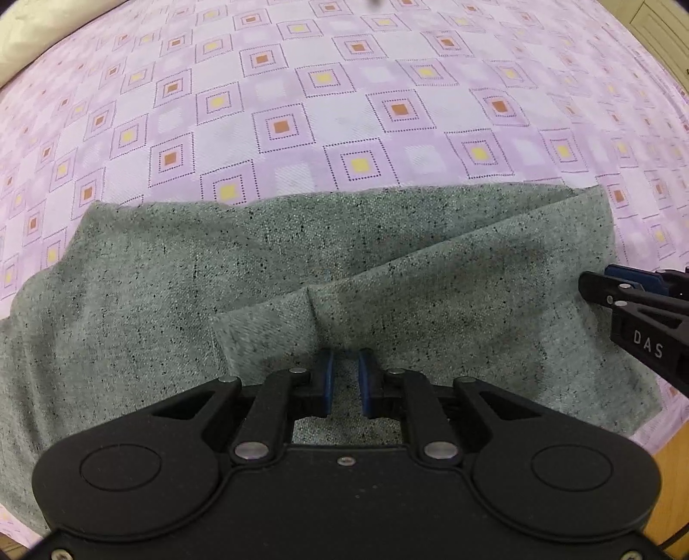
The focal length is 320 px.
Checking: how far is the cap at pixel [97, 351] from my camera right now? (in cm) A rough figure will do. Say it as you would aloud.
not in frame
